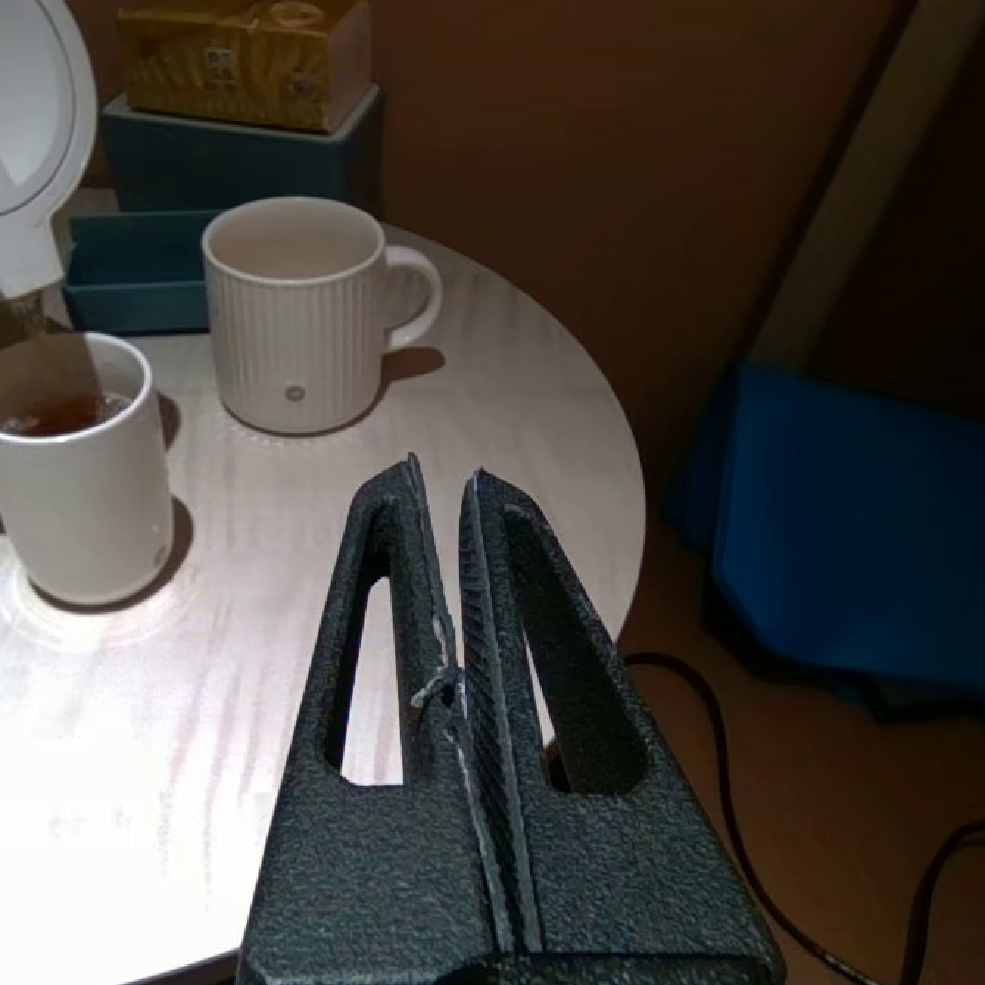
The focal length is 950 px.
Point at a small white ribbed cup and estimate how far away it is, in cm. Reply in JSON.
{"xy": [290, 345], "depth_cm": 45.6}
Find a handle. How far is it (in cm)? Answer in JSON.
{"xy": [429, 314], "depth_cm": 50.3}
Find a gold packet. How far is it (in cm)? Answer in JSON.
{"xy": [234, 75], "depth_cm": 56.1}
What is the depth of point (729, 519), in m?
0.721
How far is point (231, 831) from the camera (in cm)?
33.7
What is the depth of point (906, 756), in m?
0.672
